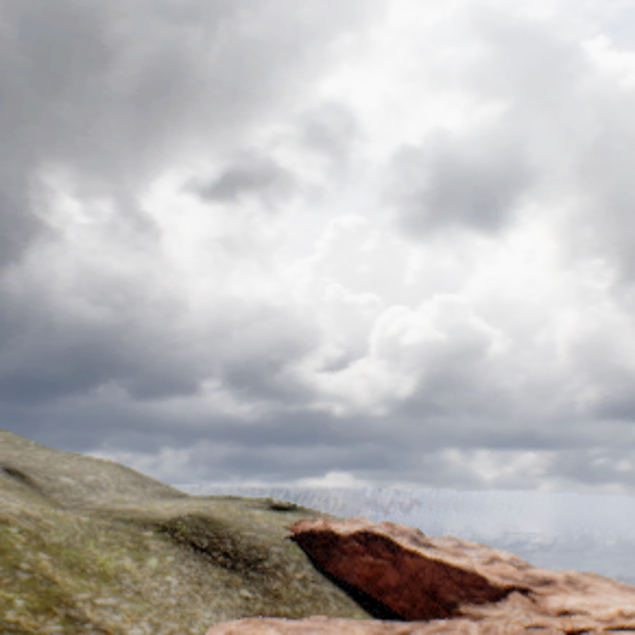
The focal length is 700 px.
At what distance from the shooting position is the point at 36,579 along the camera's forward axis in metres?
62.2

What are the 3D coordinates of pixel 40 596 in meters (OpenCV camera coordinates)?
(-23.06, 22.77, 59.42)

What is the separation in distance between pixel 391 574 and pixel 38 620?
41122 millimetres

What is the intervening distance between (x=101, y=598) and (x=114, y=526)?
18.6 metres

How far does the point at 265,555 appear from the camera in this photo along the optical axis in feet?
259

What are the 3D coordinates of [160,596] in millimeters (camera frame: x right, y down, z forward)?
(-14699, 25408, 66744)

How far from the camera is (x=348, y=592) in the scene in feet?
265

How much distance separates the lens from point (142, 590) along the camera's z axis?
2633 inches

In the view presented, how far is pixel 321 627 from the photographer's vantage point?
66.4 metres

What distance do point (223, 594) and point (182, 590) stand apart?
162 inches

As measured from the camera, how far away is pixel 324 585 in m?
79.6

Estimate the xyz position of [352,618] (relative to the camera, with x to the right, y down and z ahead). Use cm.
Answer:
(327, 3012, 7434)

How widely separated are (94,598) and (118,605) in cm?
213

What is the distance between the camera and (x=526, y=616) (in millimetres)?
81967

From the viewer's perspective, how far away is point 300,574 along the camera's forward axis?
79.7 metres

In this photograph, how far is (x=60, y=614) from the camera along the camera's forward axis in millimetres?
57746
